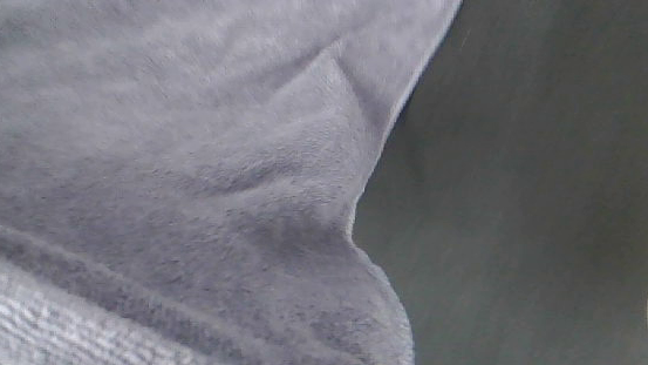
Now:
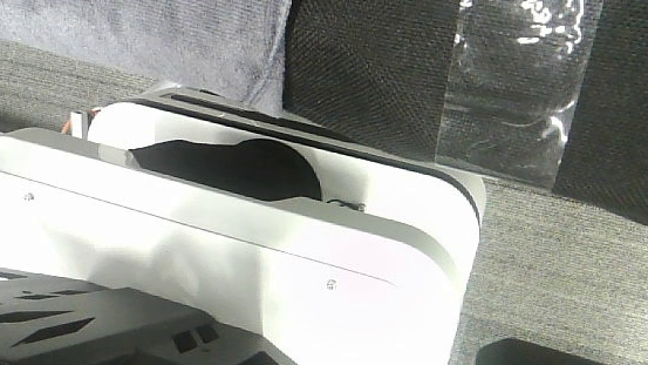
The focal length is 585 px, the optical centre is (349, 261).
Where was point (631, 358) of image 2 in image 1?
out of view
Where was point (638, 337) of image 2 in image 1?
out of view
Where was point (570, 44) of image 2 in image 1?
out of view
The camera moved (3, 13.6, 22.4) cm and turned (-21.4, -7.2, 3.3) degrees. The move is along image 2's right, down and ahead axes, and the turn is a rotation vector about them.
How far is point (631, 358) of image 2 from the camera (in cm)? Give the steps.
Match in image 1: out of view, so can't triangulate
Depth: about 111.7 cm
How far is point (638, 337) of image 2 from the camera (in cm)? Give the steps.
Match in image 1: out of view, so can't triangulate
Depth: about 109.4 cm
